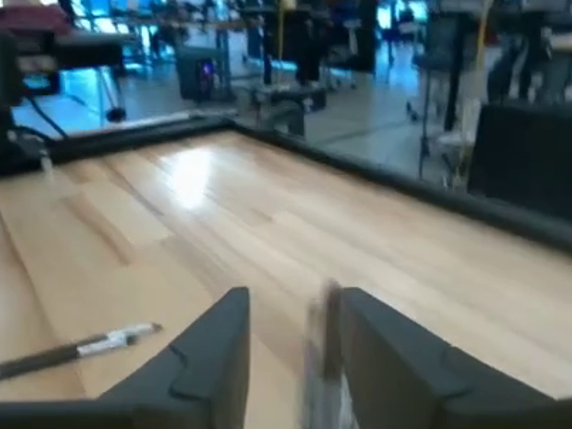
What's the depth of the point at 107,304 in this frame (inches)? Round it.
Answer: 13 in.
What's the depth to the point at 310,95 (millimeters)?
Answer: 4337 mm.
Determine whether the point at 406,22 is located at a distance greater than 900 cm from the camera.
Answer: No.
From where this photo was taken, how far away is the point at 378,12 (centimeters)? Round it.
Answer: 503 cm.
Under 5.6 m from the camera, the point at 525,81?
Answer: Yes.
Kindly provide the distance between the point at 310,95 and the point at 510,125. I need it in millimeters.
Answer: 2329 mm.
